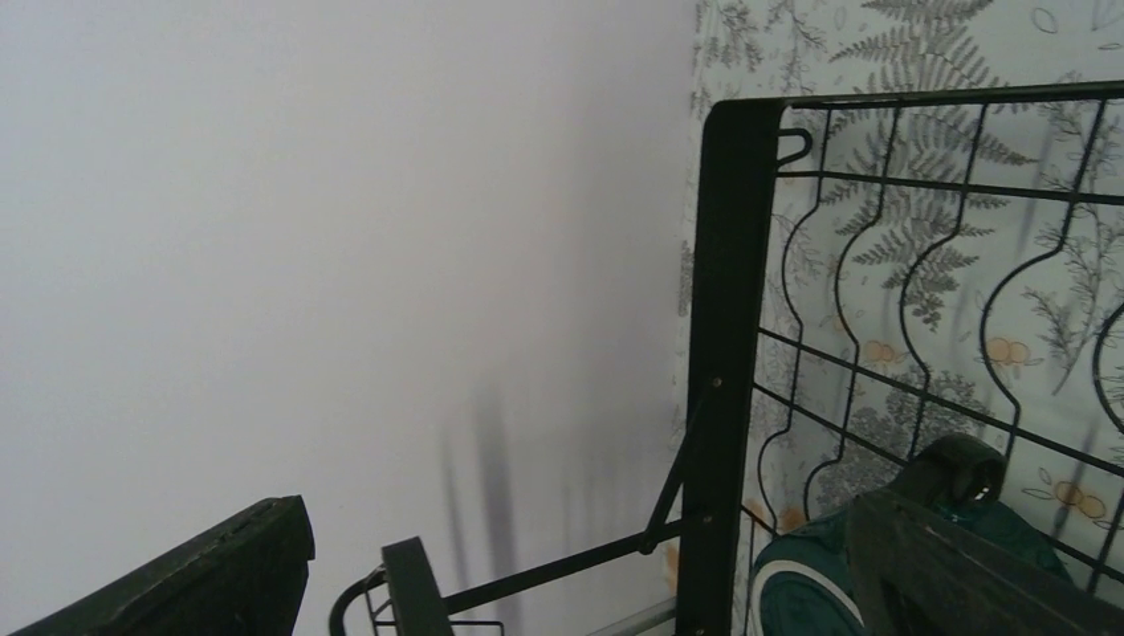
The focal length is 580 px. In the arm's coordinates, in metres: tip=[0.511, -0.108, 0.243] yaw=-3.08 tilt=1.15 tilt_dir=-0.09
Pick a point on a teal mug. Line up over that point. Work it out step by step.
Teal mug: pixel (802, 603)
Going straight down, the gripper lands: right of the picture
Offset right in the picture: about -0.052 m
Offset up in the picture: about -0.110 m
Picture right, in the arm's axes = (cos(yaw), sin(yaw)) = (cos(-3.08), sin(-3.08)) = (-0.998, -0.062)
Picture up, in the arm's axes = (-sin(yaw), cos(yaw)) = (0.062, -0.998)
Move = offset right * picture right + offset up * picture up = -0.052 * (-0.998, -0.062) + (-0.110) * (0.062, -0.998) = (0.045, 0.113) m
Goal = tip + move = (0.511, -0.108) + (0.045, 0.113) = (0.556, 0.005) m
Length of the move = sqrt(0.045^2 + 0.113^2) = 0.122 m
Already lined up (within 0.02 m)? 0.122 >= 0.02, so no
